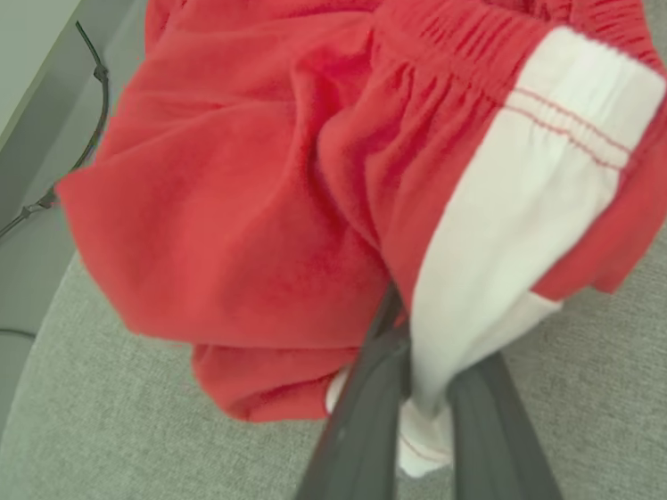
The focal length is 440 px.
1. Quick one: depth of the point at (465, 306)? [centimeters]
roughly 7.4cm
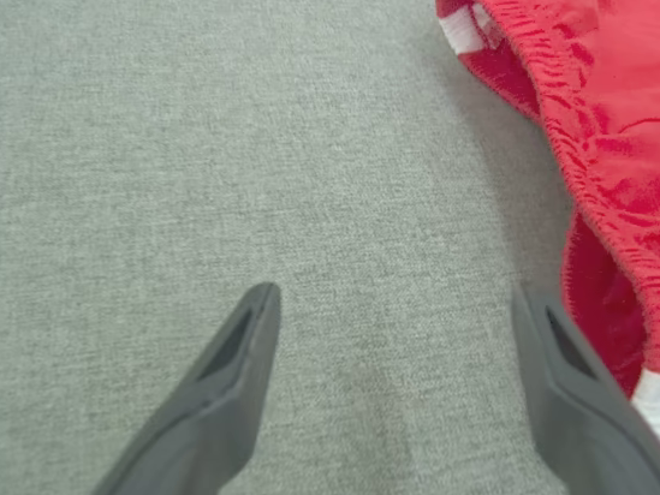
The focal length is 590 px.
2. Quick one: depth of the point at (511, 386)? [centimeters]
roughly 15.3cm
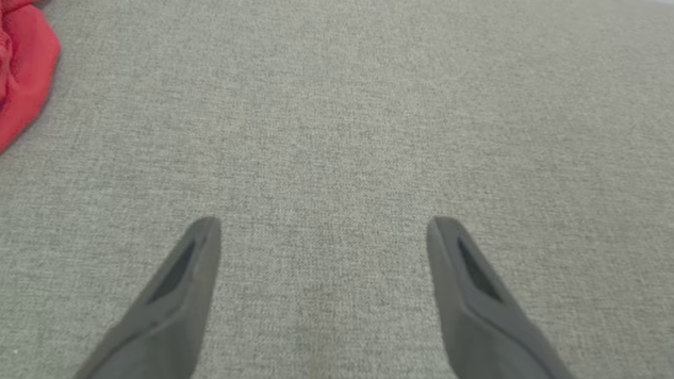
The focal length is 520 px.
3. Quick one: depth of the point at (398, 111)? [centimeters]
roughly 22.7cm
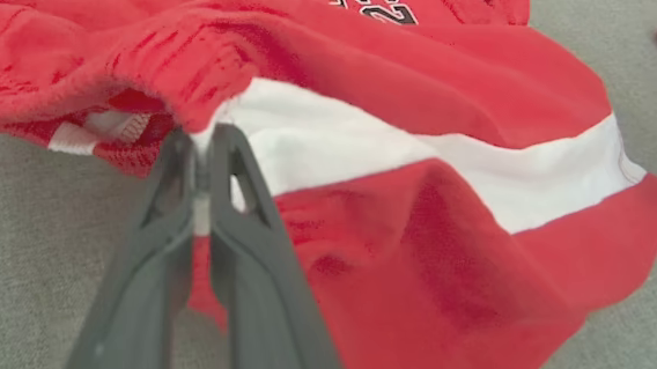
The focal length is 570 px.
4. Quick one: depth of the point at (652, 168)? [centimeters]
roughly 33.9cm
